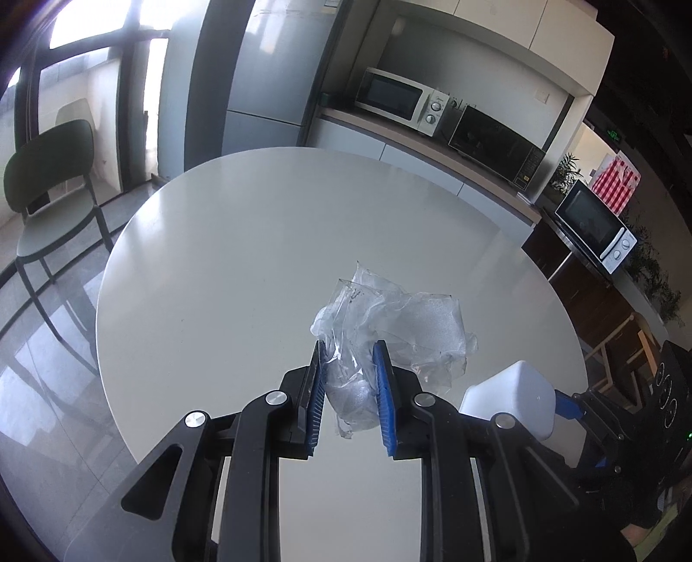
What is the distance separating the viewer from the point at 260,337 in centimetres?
20.7

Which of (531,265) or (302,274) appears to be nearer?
(302,274)

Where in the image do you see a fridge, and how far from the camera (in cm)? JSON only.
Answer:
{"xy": [277, 74], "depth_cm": 92.3}

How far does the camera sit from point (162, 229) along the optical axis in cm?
25.2

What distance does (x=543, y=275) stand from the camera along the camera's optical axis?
502 millimetres

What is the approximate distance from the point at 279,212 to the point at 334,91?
115.7cm

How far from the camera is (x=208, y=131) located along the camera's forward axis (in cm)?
119.9

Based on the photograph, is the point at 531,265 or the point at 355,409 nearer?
the point at 355,409

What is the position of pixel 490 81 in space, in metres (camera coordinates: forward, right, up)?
(1.031, 0.813, 1.179)

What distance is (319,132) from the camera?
1.153 meters

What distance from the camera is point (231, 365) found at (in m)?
0.182

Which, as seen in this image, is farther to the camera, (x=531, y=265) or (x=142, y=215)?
(x=531, y=265)

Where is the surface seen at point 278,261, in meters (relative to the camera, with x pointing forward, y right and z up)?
(0.276, -0.076, 0.026)

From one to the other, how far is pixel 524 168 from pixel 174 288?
1345 mm

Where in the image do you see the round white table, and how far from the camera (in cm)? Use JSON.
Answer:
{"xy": [242, 242], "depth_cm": 27.8}

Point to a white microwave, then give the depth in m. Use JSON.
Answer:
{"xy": [402, 100], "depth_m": 1.027}

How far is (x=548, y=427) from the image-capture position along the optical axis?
126mm

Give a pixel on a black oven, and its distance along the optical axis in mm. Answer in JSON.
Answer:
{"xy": [498, 147], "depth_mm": 964}

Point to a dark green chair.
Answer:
(52, 182)

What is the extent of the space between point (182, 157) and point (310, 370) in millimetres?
1683

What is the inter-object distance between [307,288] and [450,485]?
9.00 inches

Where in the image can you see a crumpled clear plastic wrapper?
(389,329)

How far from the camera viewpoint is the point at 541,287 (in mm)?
450
